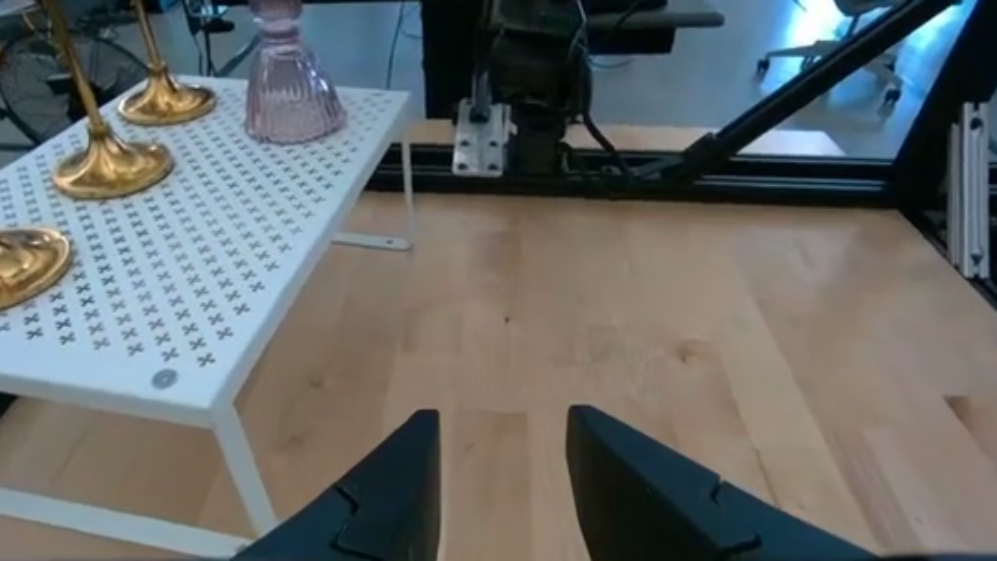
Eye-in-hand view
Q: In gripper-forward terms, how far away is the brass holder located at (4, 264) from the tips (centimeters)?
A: About 16.3 centimeters, forward only.
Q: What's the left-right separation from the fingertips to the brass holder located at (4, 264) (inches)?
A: Looks like 8.2 inches to the left.
